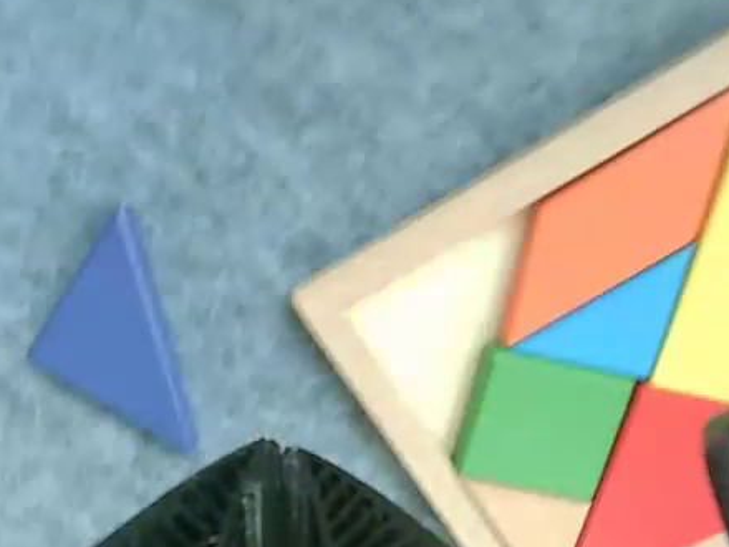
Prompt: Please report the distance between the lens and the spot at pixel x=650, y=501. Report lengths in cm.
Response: Approx. 18.8 centimetres.

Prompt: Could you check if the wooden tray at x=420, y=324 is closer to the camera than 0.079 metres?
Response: Nope.

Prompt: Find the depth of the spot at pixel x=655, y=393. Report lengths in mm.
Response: Approx. 180 millimetres.

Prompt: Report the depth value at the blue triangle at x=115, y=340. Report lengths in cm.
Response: Approx. 17.6 centimetres.

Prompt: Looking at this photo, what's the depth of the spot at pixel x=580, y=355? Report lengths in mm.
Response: Approx. 177 millimetres.

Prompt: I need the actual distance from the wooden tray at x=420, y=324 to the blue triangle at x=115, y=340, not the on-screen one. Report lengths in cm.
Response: Approx. 7.4 centimetres.

